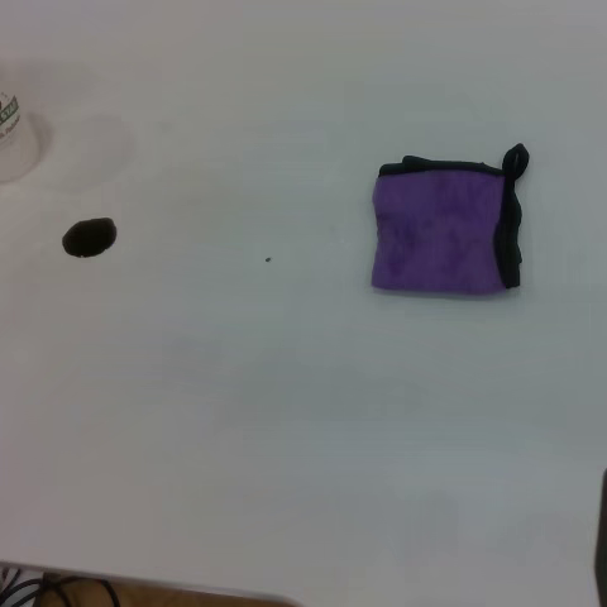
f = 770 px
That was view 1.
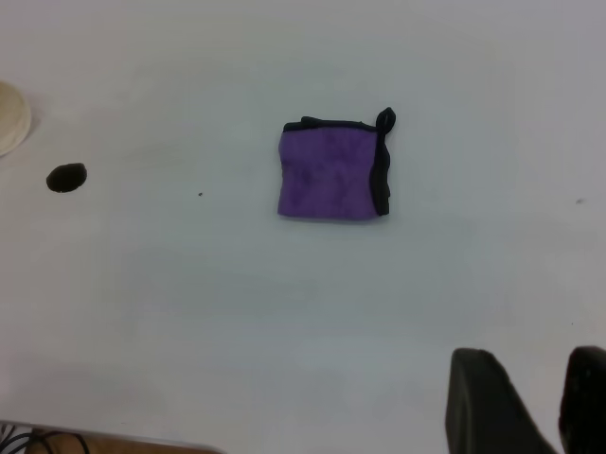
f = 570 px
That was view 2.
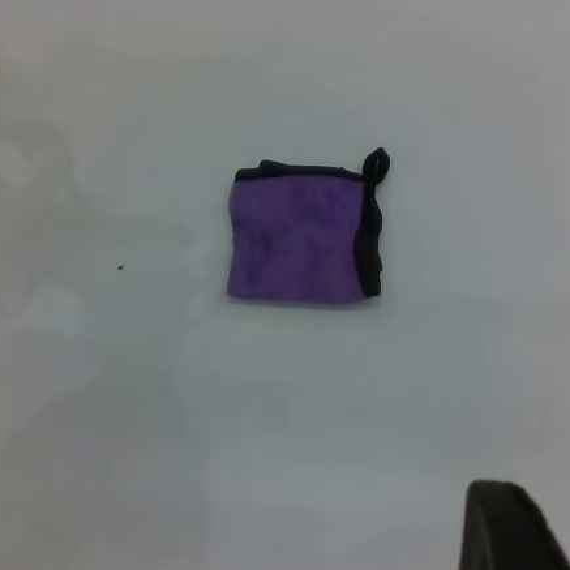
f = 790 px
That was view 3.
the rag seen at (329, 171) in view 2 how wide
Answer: For the rag seen at (329, 171) in view 2, the width is 111 mm.
